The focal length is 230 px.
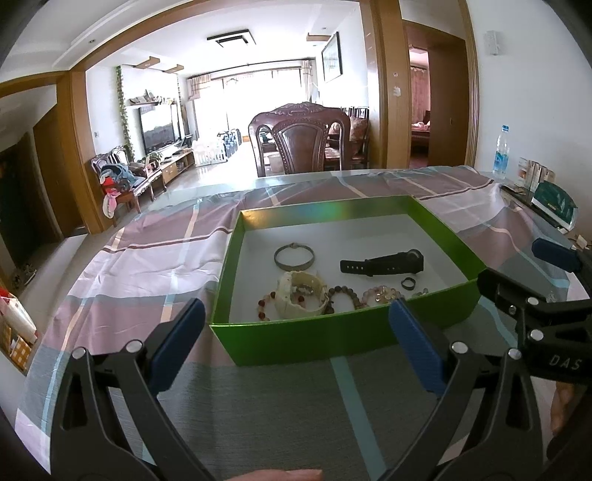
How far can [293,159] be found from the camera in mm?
965

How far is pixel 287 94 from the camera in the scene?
4845 mm

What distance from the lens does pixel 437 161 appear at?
269.6 centimetres

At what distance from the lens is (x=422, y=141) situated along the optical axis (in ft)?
12.321

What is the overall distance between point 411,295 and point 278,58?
19.706 feet

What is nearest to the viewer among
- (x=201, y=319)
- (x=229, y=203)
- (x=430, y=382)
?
(x=430, y=382)

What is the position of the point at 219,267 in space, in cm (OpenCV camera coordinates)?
(-11.7, 4.9, 33.2)

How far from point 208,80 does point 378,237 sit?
6.116 metres

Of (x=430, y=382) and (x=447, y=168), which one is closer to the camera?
(x=430, y=382)

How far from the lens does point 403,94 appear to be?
1706mm

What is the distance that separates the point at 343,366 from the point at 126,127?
4.119 metres

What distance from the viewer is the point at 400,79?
1.630 m

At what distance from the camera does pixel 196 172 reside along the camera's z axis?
12.706 ft

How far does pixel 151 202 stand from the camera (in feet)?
8.936

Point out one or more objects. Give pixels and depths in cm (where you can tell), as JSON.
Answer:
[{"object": "metal bangle", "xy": [294, 256]}, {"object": "cream bracelet", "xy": [302, 294]}, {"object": "green box", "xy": [333, 339], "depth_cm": 17.7}, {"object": "black watch strap", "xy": [381, 263], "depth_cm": 28.0}]

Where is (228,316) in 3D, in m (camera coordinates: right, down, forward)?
(-0.065, 0.078, 0.202)

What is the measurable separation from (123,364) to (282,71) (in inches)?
239.92

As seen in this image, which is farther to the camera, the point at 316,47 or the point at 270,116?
the point at 316,47
